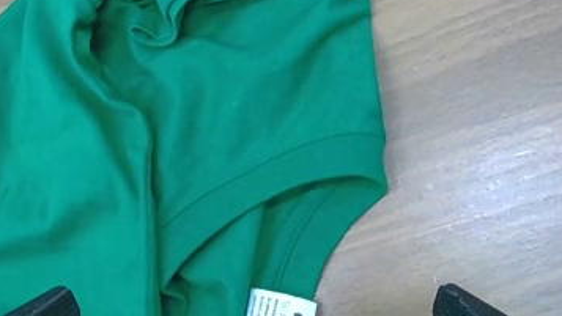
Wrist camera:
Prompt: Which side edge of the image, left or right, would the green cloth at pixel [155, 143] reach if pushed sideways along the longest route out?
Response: right

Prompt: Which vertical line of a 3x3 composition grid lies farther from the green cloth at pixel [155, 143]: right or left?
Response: right

